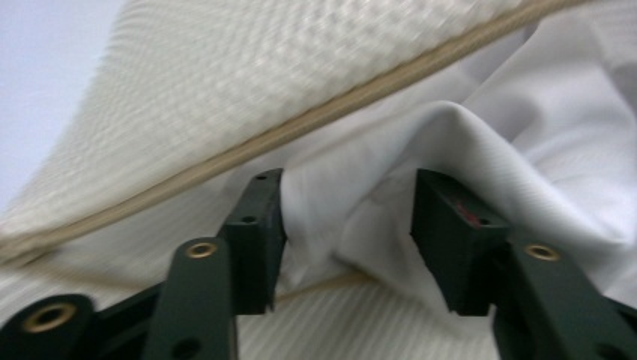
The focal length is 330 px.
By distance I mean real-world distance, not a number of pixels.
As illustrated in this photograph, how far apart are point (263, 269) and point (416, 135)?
5.1 cm

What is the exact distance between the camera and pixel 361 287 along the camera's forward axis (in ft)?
0.362

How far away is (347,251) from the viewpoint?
110 millimetres

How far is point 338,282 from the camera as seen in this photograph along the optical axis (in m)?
0.112

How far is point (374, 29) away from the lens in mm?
77

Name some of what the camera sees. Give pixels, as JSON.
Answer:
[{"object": "white cloth", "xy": [353, 203]}]

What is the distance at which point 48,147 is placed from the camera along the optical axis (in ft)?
0.553

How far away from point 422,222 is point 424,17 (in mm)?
52

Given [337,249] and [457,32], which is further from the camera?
[337,249]

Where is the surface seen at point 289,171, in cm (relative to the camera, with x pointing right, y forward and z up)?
(-0.9, 9.4, 0.2)

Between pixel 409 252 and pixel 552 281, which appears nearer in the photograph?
pixel 552 281

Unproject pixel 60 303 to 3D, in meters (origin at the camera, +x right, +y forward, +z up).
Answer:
(-0.044, 0.055, -0.021)

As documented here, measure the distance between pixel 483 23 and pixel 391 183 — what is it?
0.048 metres

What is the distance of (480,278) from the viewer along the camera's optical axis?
0.232 ft

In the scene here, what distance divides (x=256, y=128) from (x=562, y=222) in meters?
0.076

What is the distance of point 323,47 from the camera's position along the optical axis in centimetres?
8.2

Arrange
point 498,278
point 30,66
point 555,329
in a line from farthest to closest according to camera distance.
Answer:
1. point 30,66
2. point 498,278
3. point 555,329

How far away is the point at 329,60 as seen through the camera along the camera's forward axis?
8.1 cm
